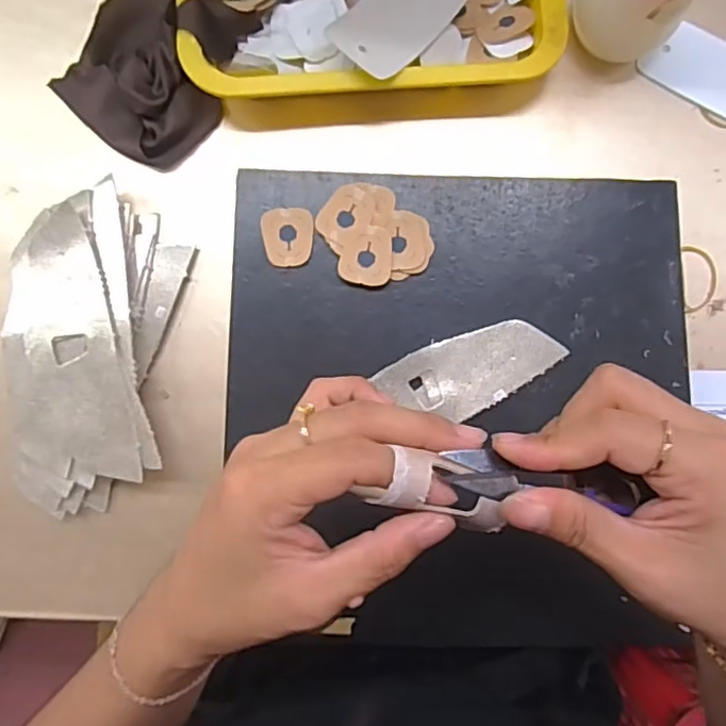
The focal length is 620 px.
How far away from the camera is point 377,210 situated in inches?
15.73

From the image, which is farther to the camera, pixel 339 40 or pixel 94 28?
pixel 94 28

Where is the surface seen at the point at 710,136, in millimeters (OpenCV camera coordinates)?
(253, -165, 419)

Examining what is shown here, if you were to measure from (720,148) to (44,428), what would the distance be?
500 millimetres

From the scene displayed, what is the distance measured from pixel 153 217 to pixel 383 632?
1.061 ft

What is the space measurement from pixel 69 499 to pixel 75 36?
1.036 ft

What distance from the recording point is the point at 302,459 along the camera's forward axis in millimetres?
218

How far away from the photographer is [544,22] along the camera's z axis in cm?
38.5

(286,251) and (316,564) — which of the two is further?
(286,251)

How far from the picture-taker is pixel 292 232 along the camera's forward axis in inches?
16.00

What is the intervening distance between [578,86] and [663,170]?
0.087 metres

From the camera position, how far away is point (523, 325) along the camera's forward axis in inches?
15.66

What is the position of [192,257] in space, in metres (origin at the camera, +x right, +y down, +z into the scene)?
(-0.116, -0.075, 0.427)

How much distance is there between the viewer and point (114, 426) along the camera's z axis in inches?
15.95

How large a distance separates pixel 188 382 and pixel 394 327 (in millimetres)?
148

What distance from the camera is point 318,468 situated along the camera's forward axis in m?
0.217

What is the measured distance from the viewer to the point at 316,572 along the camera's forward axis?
229 mm

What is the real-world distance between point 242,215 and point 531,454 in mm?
270

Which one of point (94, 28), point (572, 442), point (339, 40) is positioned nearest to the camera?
point (572, 442)

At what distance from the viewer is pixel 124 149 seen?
1.398 ft

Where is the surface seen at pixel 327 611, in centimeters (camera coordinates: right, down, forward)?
(-1.2, 8.7, 22.9)

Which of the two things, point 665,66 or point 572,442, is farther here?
point 665,66

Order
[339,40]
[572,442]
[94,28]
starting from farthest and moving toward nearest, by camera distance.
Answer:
[94,28] → [339,40] → [572,442]
